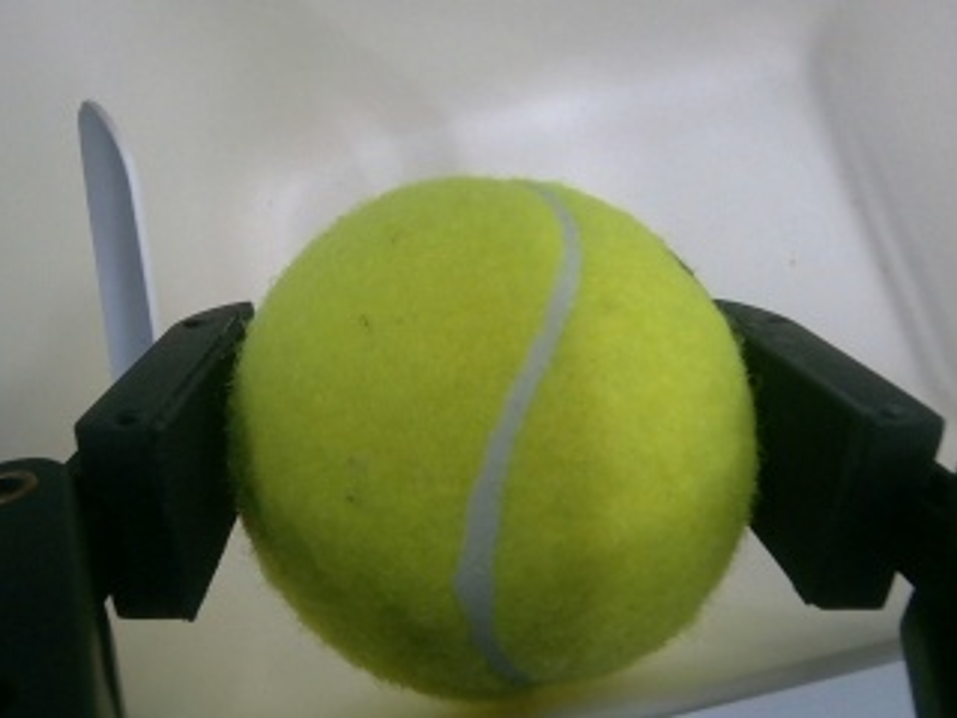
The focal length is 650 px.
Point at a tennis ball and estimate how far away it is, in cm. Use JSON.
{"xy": [494, 447], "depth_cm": 6.6}
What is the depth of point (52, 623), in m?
0.05
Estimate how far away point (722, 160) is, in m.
0.25
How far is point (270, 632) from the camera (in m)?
0.21
